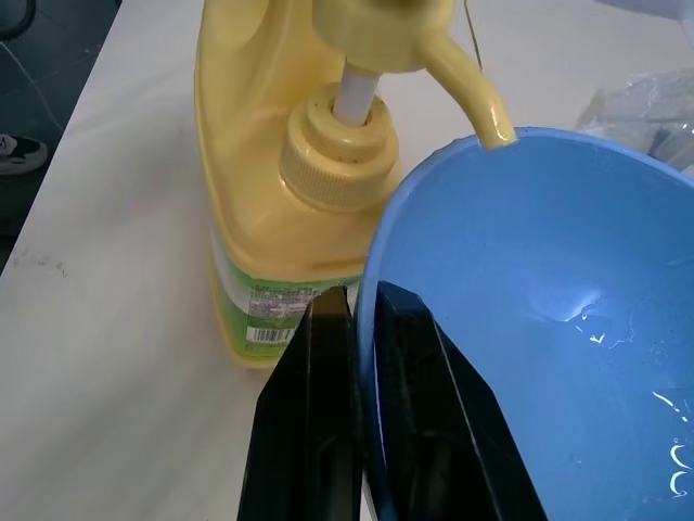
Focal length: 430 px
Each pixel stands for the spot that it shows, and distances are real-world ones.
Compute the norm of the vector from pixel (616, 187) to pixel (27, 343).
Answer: 26.3 cm
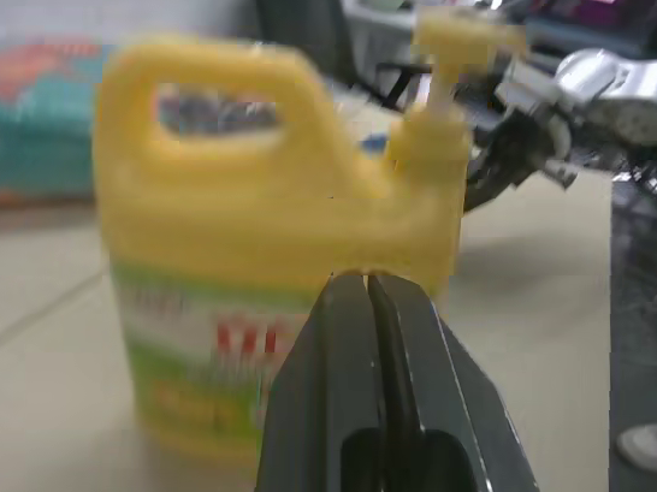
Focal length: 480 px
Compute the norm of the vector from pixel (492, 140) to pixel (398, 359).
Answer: 33.8 cm
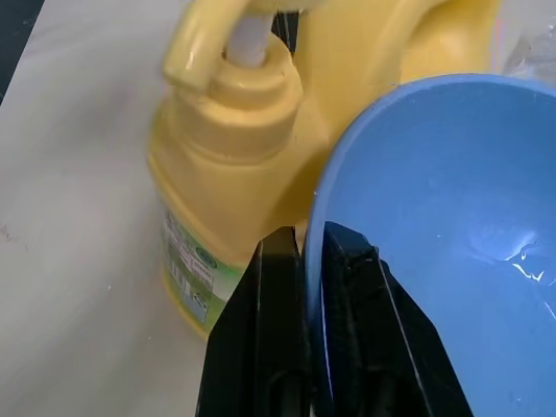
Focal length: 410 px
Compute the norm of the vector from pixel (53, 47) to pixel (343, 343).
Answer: 34.0 cm
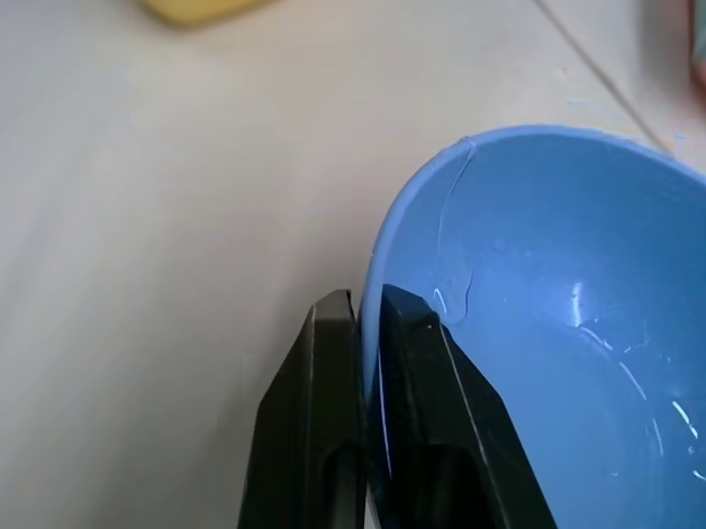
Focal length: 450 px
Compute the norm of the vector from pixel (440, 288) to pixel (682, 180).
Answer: 7.1 cm
